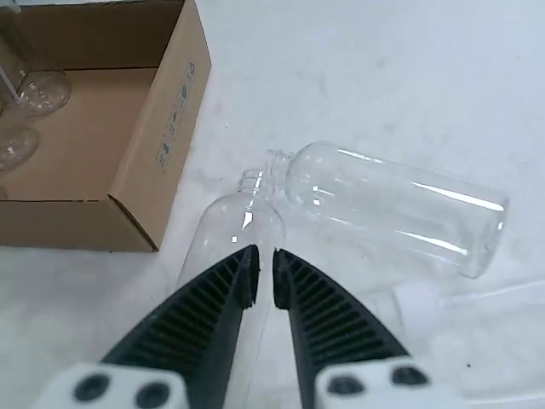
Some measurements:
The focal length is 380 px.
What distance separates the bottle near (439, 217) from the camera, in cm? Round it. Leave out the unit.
22

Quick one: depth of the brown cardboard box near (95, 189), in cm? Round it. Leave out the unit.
24

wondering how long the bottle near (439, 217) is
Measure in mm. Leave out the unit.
139

